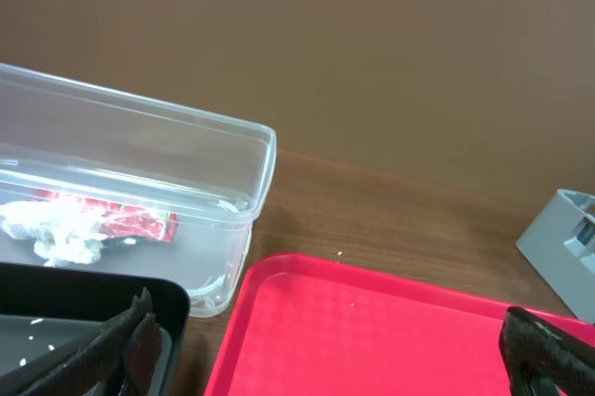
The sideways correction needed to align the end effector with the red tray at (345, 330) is 0.014 m right.
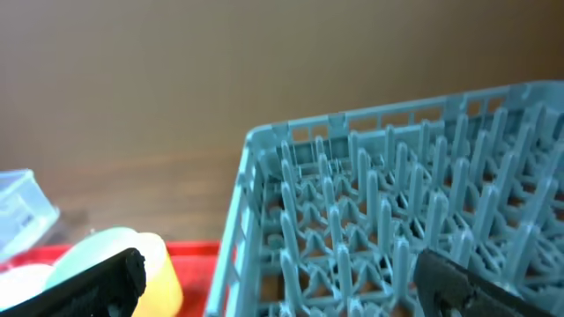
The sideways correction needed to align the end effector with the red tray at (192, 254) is 0.125 m left.
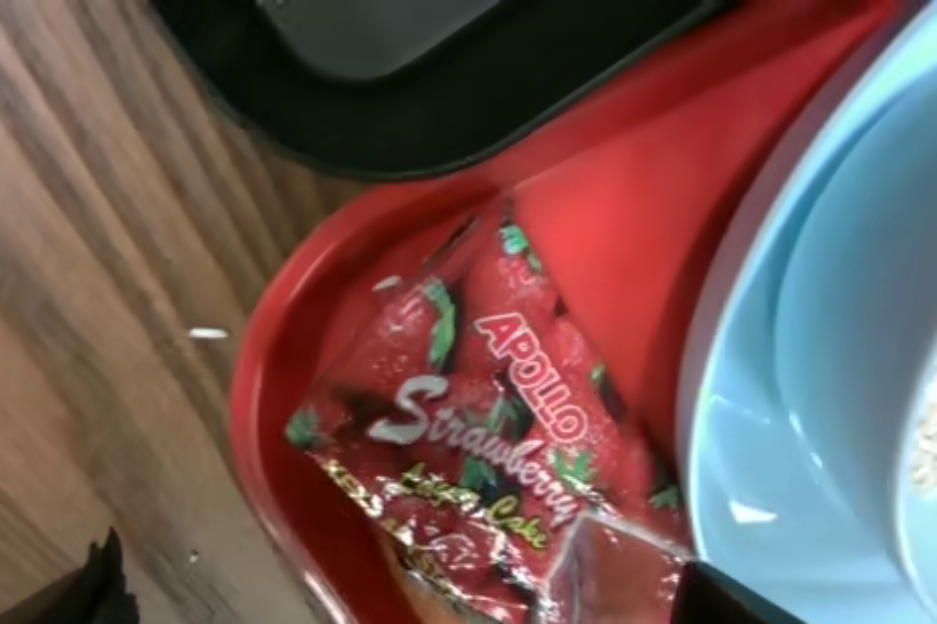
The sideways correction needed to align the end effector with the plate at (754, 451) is 0.081 m right.
